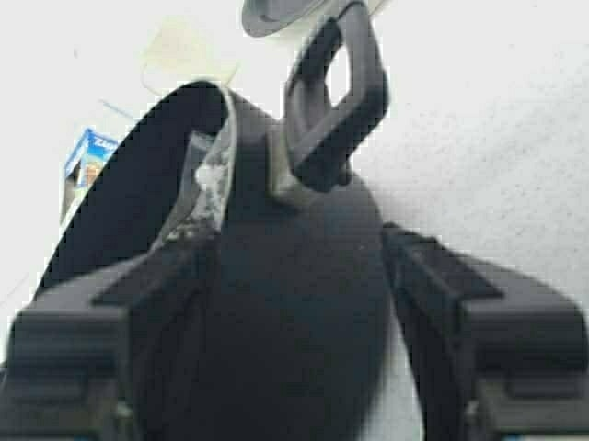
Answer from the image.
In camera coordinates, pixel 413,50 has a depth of 28.0 centimeters.
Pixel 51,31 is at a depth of 62.2 centimeters.
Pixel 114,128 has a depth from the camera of 66.6 centimeters.
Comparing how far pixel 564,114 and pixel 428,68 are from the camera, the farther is pixel 428,68.
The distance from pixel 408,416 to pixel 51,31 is 58.9 centimeters.
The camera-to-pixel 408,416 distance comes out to 18.9 centimeters.
